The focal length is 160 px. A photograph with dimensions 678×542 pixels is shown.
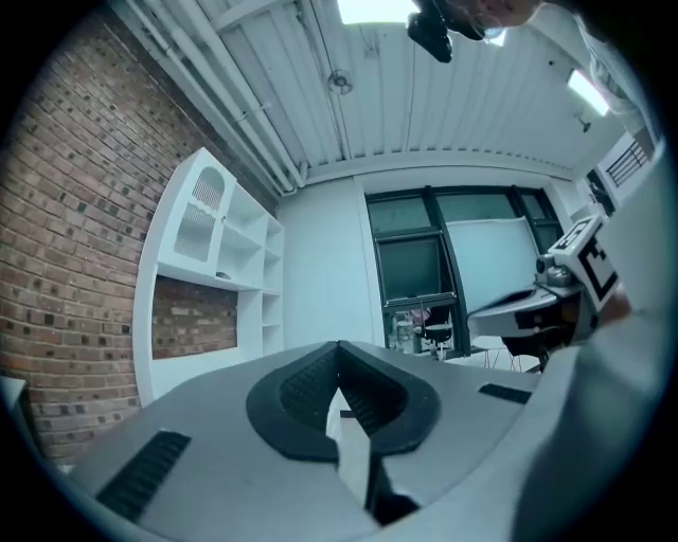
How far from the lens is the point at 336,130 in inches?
56.17

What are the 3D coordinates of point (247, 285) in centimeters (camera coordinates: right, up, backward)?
(-55.6, -11.4, -91.8)

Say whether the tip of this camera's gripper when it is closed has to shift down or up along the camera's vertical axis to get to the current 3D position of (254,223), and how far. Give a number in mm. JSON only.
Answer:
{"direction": "up", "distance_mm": 402}

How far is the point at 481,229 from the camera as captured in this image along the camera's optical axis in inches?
67.42

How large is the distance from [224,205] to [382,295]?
1.60 meters

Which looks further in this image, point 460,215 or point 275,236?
point 460,215

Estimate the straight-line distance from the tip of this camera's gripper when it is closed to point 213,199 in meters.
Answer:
0.96

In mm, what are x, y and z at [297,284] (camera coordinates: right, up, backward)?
(-403, -176, -1598)

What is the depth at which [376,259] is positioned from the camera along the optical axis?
162.6 centimetres

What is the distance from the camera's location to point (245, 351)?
0.95m

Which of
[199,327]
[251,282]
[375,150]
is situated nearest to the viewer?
[199,327]

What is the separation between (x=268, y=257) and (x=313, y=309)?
63.7 cm

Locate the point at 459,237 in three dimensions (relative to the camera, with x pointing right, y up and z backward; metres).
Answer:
(1.575, 0.379, -1.742)

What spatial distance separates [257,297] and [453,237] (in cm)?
224.4

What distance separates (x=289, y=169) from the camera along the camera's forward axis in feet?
4.76

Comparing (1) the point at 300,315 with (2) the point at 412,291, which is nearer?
(1) the point at 300,315

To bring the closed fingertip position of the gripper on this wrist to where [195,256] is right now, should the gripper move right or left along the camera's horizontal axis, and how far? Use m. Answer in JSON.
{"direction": "left", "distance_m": 0.650}

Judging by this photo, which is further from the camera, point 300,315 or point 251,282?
point 300,315

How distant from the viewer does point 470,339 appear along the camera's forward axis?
1.35 m

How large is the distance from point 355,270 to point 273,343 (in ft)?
3.24

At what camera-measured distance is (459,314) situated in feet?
4.83

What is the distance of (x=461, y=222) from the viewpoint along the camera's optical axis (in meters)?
1.79

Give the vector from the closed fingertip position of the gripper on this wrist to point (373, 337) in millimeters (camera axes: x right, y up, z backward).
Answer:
(323, -579, -1240)

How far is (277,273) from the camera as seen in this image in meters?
1.35

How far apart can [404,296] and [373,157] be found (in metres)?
1.76

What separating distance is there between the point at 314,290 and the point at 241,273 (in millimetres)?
699

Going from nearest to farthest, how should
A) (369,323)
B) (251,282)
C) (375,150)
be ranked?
(251,282)
(369,323)
(375,150)
